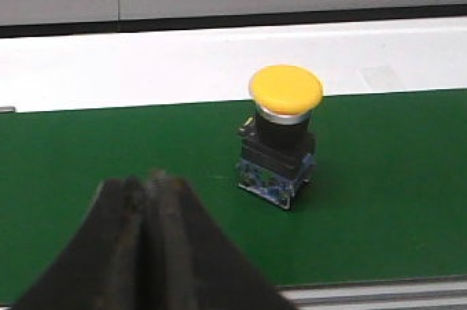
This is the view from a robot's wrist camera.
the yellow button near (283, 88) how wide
37 millimetres.
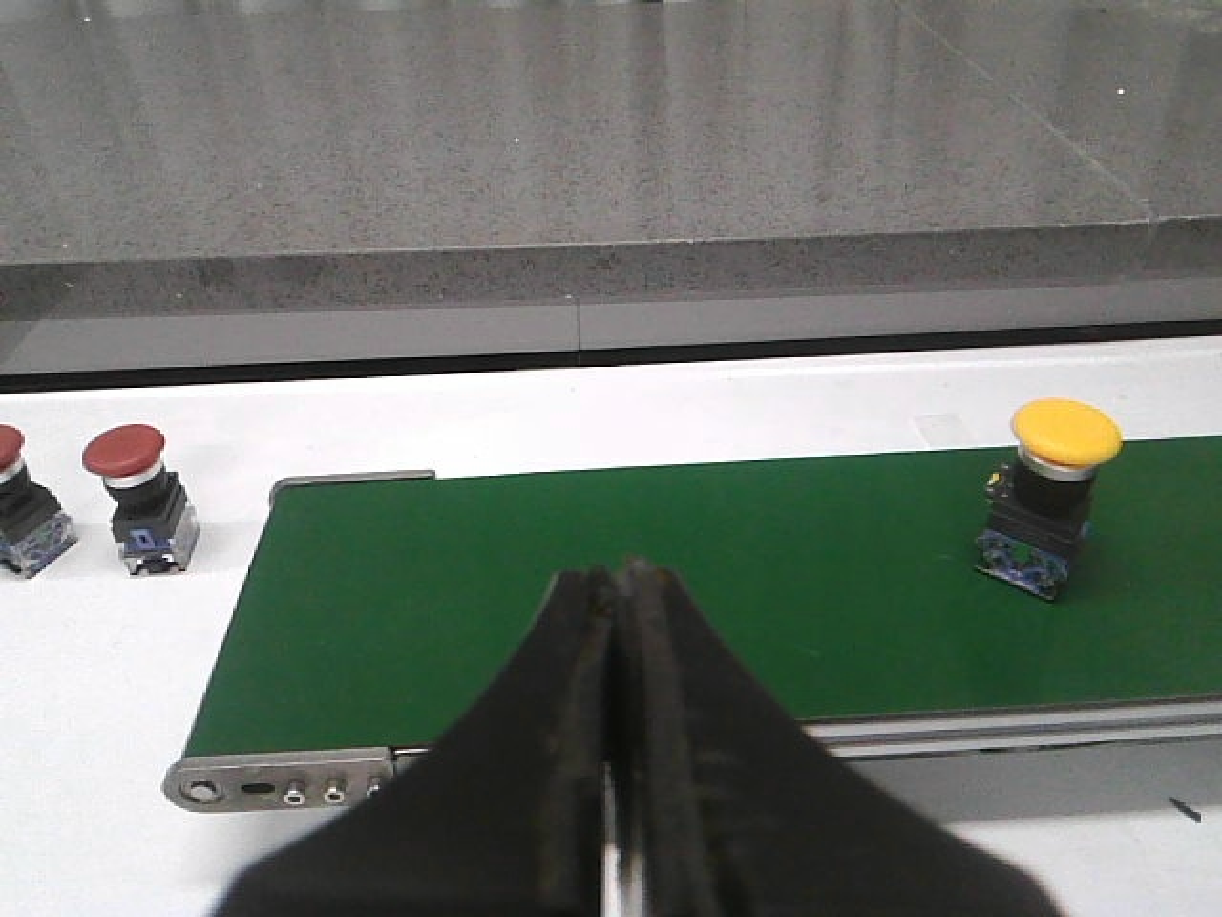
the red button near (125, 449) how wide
38 millimetres.
